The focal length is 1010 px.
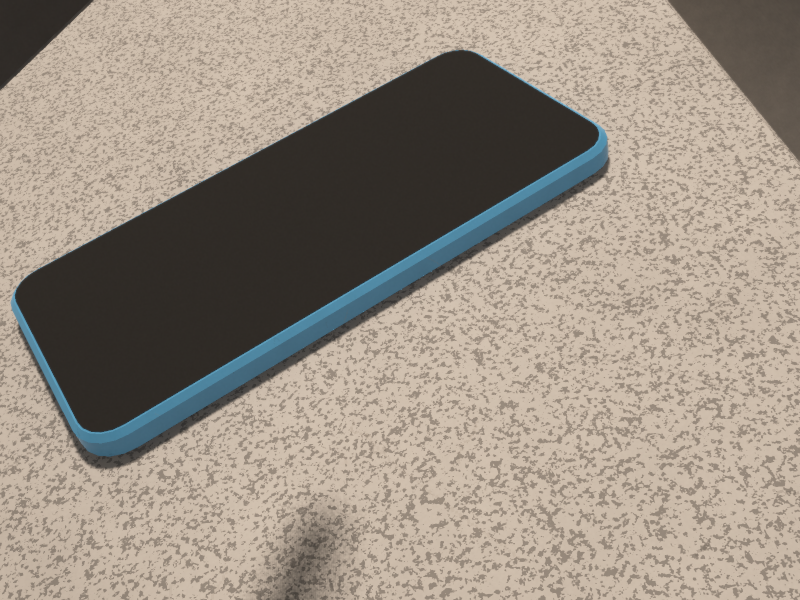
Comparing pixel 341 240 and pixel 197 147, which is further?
pixel 197 147

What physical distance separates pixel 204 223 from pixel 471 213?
7.5cm

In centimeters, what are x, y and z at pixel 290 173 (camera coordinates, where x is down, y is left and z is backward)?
(-3.6, 3.1, -28.7)

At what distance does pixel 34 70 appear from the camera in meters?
0.386

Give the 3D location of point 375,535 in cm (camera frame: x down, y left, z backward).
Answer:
(4.8, 0.5, -20.5)

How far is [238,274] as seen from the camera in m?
0.260

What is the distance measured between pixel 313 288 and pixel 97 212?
0.311ft

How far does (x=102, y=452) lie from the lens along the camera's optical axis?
23.3cm

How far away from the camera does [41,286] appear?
274 mm

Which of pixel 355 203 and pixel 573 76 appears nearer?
pixel 355 203

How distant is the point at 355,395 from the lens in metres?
0.233

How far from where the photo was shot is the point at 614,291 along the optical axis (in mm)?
239

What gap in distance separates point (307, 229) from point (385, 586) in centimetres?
10.5

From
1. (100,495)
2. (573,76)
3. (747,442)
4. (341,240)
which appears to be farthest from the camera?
(573,76)

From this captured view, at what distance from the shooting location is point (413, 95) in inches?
11.90

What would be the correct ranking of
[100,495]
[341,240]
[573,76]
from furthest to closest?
[573,76] → [341,240] → [100,495]

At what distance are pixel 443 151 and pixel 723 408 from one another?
0.109 m

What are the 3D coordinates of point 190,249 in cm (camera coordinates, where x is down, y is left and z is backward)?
(-1.4, 5.6, -27.2)

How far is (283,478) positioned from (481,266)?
0.074 metres

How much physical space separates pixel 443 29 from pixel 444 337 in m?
0.143

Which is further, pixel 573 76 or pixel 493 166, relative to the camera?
pixel 573 76

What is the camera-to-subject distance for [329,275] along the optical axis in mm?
252

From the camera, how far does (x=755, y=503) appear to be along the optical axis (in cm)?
19.2
